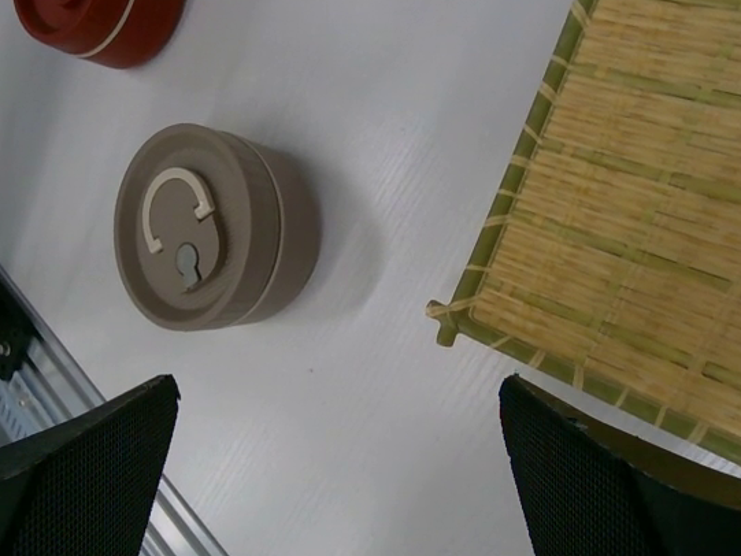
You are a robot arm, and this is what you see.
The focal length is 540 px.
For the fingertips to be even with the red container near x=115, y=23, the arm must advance 28.9 cm.
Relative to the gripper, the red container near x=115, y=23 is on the left.
